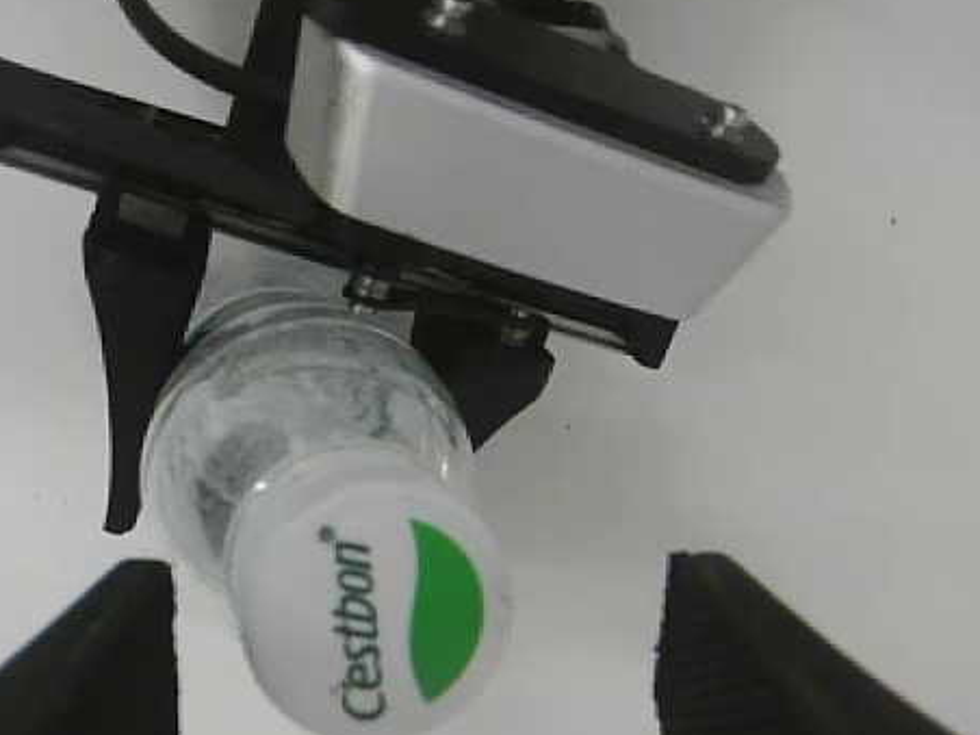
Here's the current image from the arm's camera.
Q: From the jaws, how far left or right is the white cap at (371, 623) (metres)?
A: 0.006 meters to the left
